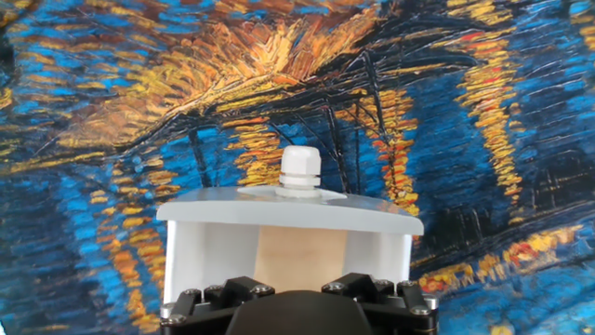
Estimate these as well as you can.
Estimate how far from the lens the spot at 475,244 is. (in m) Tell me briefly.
0.457 metres, roughly.

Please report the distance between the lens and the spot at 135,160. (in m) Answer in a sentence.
I'd say 0.442 metres.

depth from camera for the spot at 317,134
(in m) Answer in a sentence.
That's 0.442 metres.

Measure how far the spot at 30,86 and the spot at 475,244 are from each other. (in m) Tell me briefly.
approx 0.496 metres

